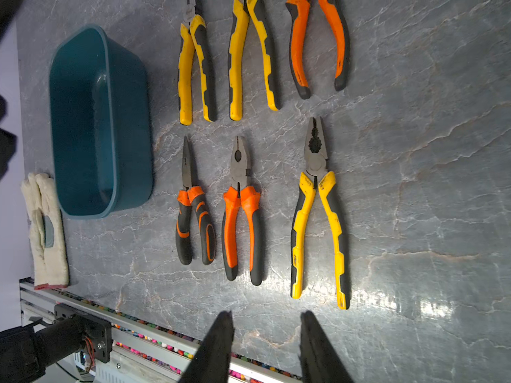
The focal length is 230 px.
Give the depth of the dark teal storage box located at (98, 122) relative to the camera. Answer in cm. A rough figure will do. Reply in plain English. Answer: The range from the camera to the dark teal storage box located at (98, 122) is 40 centimetres.
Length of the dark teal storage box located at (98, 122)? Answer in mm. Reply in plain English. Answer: The object referred to as the dark teal storage box located at (98, 122) is roughly 236 millimetres long.
